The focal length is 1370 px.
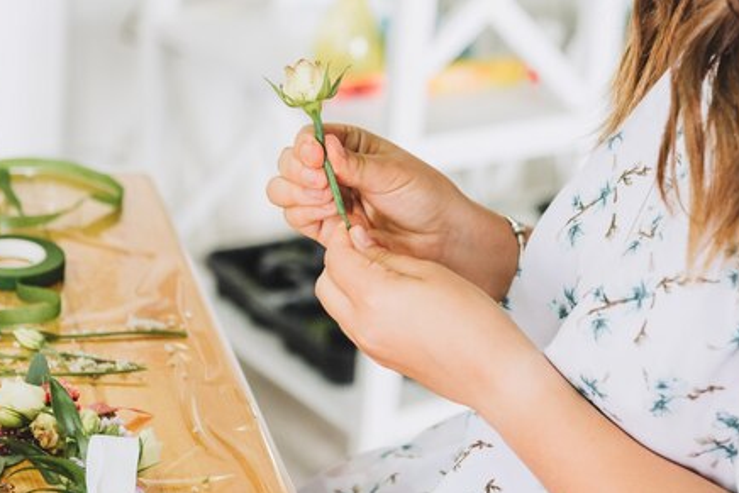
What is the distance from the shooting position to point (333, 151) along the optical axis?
1.06 m

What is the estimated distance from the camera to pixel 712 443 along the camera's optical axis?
2.89 ft

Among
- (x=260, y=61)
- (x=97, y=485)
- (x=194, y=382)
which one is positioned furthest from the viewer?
(x=260, y=61)

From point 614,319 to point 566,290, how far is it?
0.49 feet

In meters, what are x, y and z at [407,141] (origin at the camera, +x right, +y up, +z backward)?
(0.06, 0.15, -2.01)

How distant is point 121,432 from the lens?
92 cm

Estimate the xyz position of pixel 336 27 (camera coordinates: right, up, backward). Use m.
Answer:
(-0.06, 0.36, -2.28)

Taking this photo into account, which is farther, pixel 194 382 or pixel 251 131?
pixel 251 131

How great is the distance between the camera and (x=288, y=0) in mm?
2467

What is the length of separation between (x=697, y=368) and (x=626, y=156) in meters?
0.19

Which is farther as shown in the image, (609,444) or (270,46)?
(270,46)

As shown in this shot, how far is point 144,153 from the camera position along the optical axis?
95.4 inches

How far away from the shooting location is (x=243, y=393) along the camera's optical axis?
103 cm

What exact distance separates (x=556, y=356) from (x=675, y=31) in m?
0.28

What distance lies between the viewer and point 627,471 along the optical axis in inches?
34.2

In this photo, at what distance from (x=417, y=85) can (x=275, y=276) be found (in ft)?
2.01

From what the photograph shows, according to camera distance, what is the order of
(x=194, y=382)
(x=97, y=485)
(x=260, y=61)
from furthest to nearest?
1. (x=260, y=61)
2. (x=194, y=382)
3. (x=97, y=485)

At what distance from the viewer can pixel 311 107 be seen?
93 cm

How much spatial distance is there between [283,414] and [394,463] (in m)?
1.30

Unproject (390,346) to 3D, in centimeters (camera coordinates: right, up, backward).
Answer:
(1, -7, -93)

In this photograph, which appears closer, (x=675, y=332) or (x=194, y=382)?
(x=675, y=332)

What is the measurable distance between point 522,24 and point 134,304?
118cm

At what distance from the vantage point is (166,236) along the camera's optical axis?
4.17 feet
